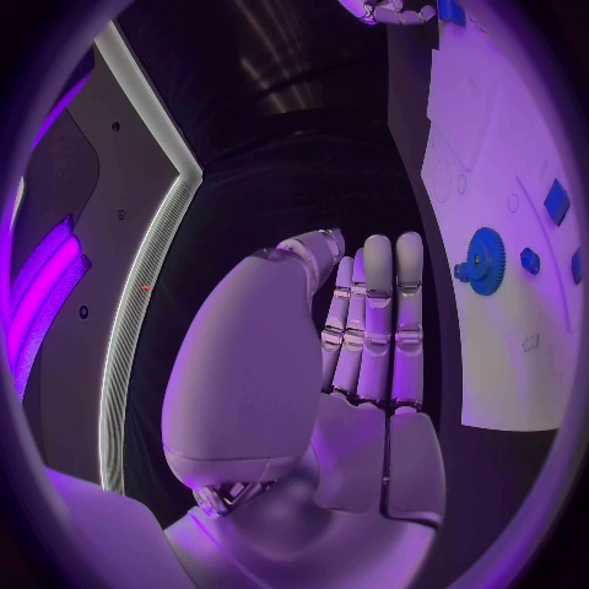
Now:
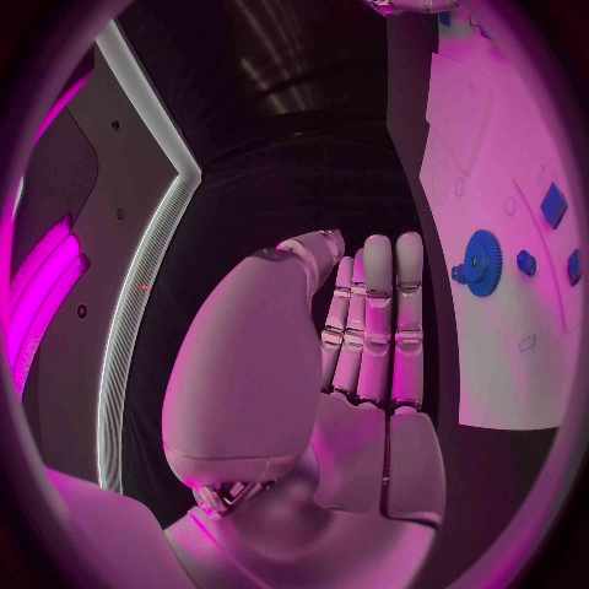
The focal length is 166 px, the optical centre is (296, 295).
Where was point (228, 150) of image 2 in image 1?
[229, 150]
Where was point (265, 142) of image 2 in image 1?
[266, 142]
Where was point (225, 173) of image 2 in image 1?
[225, 173]
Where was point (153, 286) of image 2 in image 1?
[155, 287]
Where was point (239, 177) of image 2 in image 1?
[240, 177]
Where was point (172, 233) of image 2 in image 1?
[173, 234]
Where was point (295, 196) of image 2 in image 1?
[295, 196]
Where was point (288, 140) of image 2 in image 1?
[289, 139]
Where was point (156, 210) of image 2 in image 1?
[157, 210]
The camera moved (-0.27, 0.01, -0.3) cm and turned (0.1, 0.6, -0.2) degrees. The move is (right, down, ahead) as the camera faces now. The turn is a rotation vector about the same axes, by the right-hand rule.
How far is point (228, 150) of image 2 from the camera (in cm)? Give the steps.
In image 1: (229, 150)
Lens distortion: too large to triangulate
Depth ≈ 129.9 cm
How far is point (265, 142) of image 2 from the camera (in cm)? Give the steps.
In image 1: (266, 142)
Lens distortion: too large to triangulate
Depth ≈ 119.8 cm
